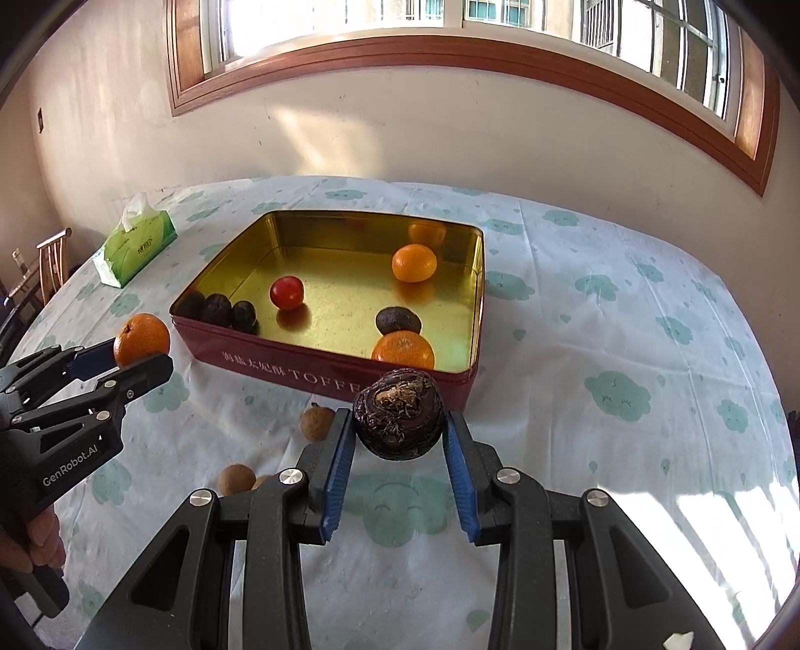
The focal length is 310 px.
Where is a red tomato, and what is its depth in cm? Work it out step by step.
Pixel: (286, 293)
Endpoints: (286, 275), (286, 311)
Size in pixels = 311 - 275 = 36 px
True size ≈ 3.1 cm
Distance = focal length * true size / size in pixels = 310 * 3.1 / 36 = 26.7 cm
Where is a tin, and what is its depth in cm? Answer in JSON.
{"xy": [350, 283], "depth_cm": 28.8}
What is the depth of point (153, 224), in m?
0.33
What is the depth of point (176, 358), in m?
0.23
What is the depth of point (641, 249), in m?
0.37
